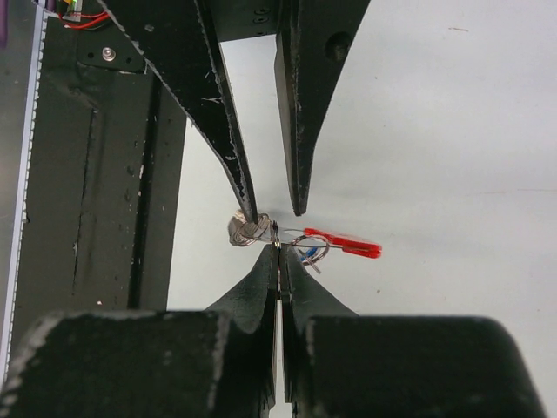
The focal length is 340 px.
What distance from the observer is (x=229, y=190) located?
39.5 centimetres

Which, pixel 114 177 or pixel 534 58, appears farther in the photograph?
pixel 534 58

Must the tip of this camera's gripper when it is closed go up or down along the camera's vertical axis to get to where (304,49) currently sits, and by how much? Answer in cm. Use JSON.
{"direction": "up", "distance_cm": 6.4}

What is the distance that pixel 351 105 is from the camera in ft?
1.350

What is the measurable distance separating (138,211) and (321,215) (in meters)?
0.210

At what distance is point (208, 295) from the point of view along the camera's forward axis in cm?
39.6

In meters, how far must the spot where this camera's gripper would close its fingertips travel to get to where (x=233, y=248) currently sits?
0.254

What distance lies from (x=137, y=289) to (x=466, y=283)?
407mm

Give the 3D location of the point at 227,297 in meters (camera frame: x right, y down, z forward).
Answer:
(-0.014, 0.023, 0.089)

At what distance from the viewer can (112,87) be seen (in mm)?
374

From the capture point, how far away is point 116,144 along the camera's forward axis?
1.235ft

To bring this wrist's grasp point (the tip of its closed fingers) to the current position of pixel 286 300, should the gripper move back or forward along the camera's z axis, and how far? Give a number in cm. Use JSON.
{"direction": "back", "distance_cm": 6.4}

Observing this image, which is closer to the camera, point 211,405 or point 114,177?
point 211,405

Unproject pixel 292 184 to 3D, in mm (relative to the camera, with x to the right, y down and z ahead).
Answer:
(5, -12, 148)

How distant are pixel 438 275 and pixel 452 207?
0.089 meters

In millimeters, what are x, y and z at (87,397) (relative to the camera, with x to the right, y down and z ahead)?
(-17, 16, 30)

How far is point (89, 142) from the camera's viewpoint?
0.373 m

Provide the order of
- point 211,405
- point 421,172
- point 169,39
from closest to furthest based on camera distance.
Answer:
point 211,405 → point 169,39 → point 421,172

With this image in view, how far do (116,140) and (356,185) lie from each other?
281 mm

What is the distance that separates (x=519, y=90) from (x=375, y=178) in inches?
9.06

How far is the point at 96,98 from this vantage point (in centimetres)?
37.3

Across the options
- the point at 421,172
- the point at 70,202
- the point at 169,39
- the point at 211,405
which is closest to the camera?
the point at 211,405

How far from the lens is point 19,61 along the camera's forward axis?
0.365m

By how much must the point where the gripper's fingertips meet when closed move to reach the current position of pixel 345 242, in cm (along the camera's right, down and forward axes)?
(7.7, 2.1, 26.3)

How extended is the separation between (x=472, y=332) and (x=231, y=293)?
6.8 centimetres

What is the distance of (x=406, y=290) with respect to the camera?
0.426 m
